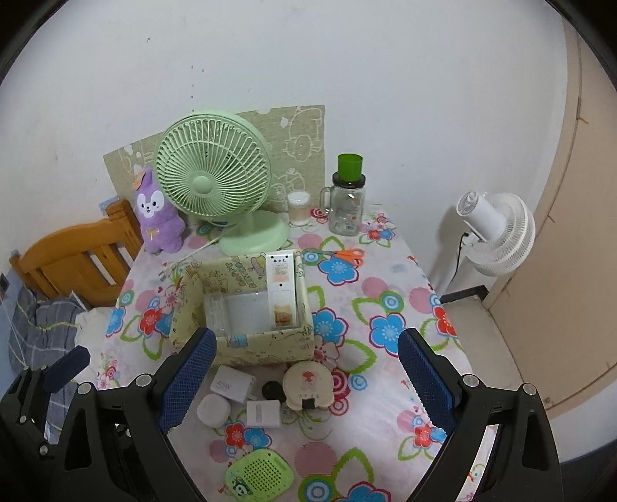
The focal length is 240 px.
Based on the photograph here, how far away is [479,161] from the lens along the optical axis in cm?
59.1

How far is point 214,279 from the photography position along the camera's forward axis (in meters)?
0.397

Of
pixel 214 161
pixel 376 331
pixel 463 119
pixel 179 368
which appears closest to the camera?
pixel 179 368

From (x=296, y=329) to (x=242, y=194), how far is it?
23.1 cm

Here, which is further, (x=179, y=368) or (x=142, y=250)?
(x=142, y=250)

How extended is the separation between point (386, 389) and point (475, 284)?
4.122 ft

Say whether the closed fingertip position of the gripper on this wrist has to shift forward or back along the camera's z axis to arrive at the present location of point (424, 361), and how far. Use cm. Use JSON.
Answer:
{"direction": "back", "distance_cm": 4.8}

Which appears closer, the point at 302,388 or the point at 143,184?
the point at 302,388

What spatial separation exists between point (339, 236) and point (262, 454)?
0.473 m

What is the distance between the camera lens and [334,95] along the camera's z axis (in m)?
0.446

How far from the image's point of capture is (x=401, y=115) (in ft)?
1.604

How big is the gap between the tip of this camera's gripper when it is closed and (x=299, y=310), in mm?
219

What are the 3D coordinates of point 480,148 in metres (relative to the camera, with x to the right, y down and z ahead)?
(0.571, -0.381, 0.557)

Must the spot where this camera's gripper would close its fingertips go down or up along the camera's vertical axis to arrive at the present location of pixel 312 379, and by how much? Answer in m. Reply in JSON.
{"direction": "down", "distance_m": 0.131}

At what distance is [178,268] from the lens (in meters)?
0.506

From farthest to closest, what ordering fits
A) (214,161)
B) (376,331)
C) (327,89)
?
1. (327,89)
2. (376,331)
3. (214,161)

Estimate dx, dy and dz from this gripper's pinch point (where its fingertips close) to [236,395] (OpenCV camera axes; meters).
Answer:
(-0.101, 0.147, 0.159)

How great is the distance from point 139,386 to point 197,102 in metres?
0.564

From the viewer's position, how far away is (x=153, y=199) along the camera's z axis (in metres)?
0.470

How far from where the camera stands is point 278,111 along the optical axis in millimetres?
458

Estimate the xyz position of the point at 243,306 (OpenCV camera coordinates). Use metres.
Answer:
(-0.115, 0.076, 0.413)

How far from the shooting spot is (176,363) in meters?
0.077

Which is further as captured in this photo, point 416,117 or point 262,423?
point 416,117

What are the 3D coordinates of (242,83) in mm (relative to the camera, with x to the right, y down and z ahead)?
(-141, -394, 395)

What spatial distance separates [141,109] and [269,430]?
69.5cm

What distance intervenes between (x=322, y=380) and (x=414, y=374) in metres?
0.260

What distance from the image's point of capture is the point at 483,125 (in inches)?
19.53
